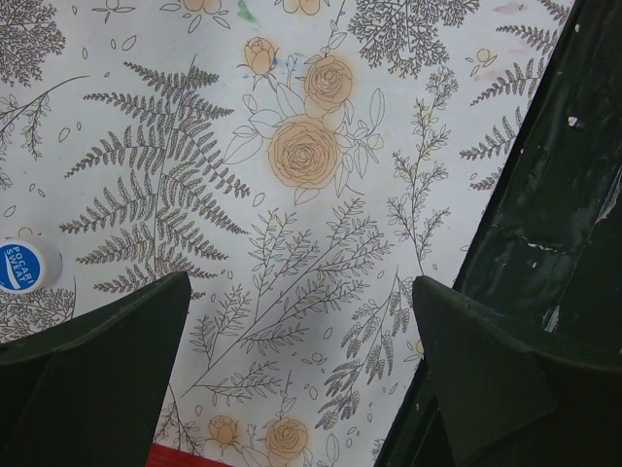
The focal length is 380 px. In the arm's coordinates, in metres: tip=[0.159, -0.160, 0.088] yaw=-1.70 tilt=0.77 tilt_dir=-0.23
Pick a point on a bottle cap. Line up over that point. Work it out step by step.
Bottle cap: at (31, 262)
Going straight down, the gripper lands at: (290, 254)
Gap right in the picture ≈ -0.135 m
Gap up in the picture ≈ 0.000 m
Picture right, in the arm's axes = (cos(yaw), sin(yaw)) = (cos(-1.70), sin(-1.70)) = (-0.129, -0.992)
Picture up, in the arm's axes = (-sin(yaw), cos(yaw)) = (0.992, -0.129)
Move = gap right · picture right + gap up · picture up = -0.135 · (-0.129, -0.992) + 0.000 · (0.992, -0.129) = (0.017, 0.134) m
Goal = tip + move = (0.159, -0.160) + (0.017, 0.134) = (0.176, -0.026) m
Distance to move = √(0.017² + 0.134²) = 0.135 m
Lined up already (within 0.02 m)? 0.135 ≥ 0.02, so no
